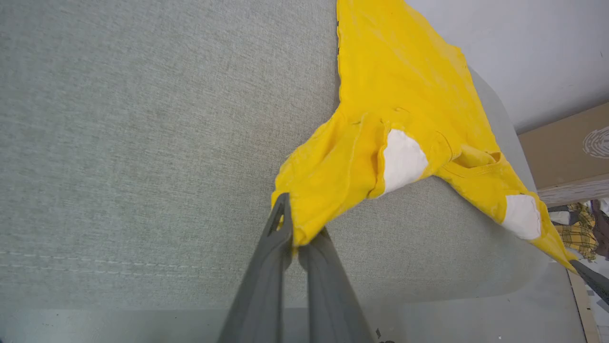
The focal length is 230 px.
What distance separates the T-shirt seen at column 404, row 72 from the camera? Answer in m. 0.267
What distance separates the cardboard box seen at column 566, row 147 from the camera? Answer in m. 0.760
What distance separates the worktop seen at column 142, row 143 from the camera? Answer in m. 0.136
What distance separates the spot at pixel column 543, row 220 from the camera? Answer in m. 0.300
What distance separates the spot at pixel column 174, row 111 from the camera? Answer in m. 0.146
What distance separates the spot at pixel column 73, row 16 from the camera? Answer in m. 0.130
